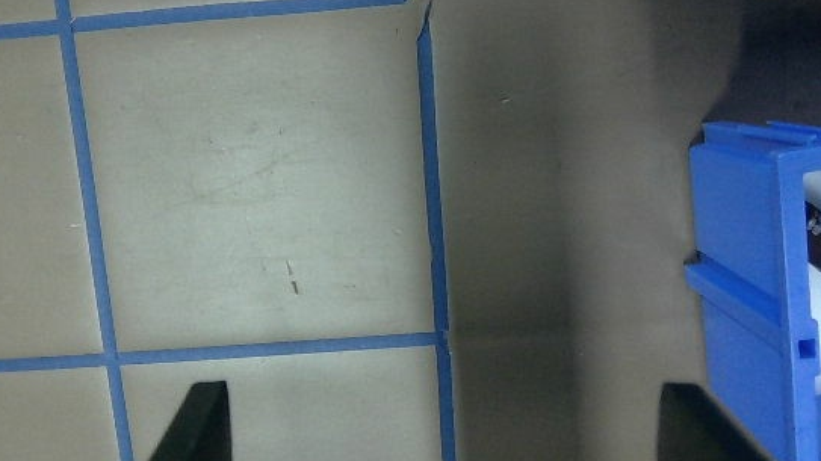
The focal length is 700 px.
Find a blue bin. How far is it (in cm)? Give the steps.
Location: (749, 275)
Edges: (768, 126), (768, 449)
Apparent size = 449 − 126 = 323 px
True size ≈ 18.8 cm
Distance from the camera = focal length × true size / apparent size = 700 × 18.8 / 323 = 40.7 cm
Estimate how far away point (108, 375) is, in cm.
51.0
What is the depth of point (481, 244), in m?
0.486
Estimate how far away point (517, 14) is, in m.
0.464
